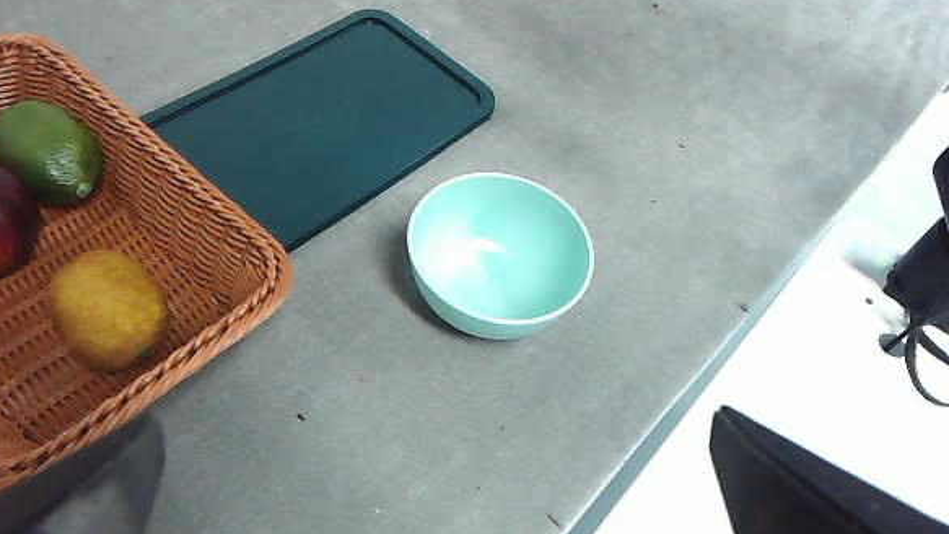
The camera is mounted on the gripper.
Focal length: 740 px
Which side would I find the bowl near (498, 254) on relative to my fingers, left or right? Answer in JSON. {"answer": "right"}
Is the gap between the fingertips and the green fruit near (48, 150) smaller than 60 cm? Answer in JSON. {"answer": true}
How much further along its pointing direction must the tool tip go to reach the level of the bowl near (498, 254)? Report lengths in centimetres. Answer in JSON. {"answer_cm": 38.3}
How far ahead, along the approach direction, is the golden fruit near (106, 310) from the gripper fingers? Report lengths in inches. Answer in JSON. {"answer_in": 10.2}
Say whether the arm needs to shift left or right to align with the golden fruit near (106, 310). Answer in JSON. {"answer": "left"}
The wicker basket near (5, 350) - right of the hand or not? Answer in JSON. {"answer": false}
